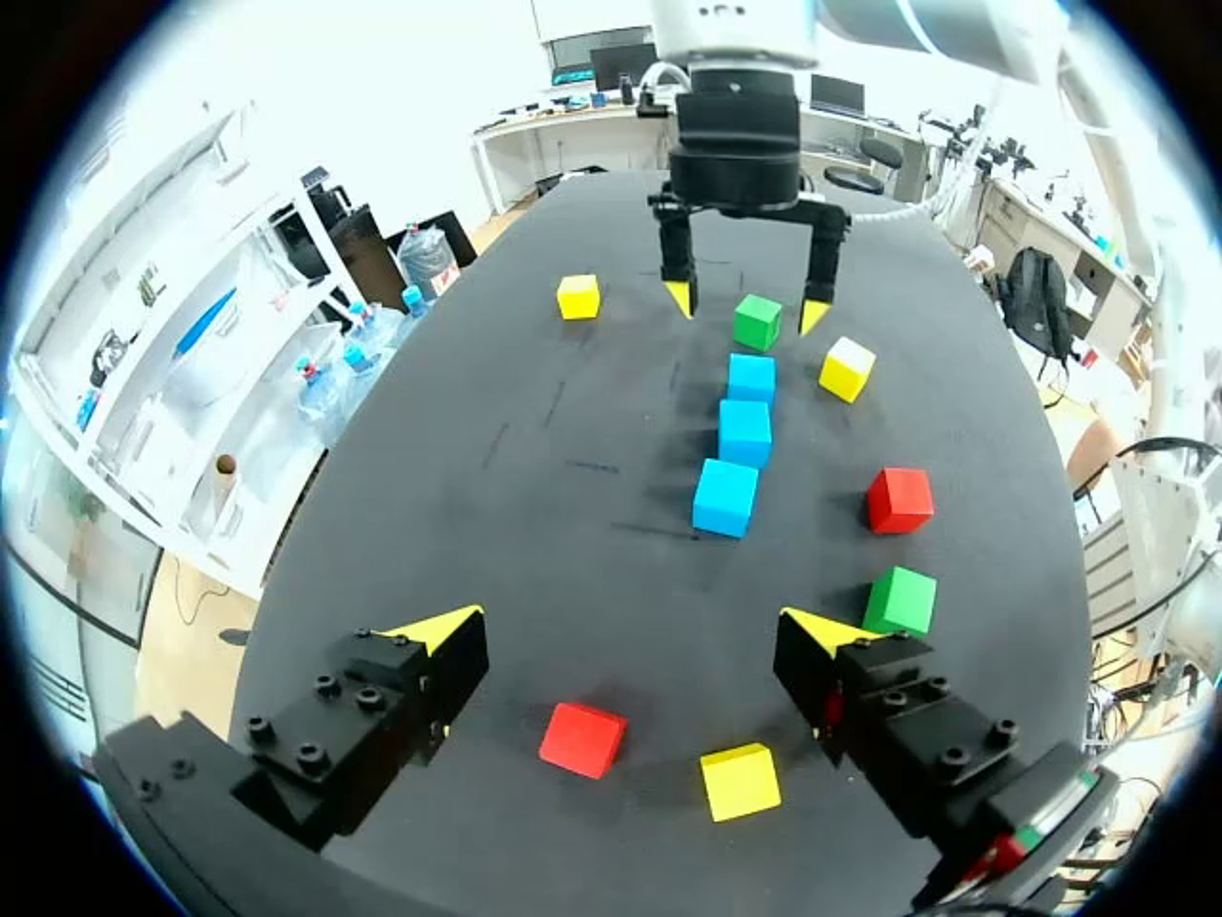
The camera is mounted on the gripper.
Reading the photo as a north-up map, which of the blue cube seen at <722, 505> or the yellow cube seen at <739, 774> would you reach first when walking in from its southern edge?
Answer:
the yellow cube
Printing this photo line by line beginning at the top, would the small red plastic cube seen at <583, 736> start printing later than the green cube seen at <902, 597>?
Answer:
yes
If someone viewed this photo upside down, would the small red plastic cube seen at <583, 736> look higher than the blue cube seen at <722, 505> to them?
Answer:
yes
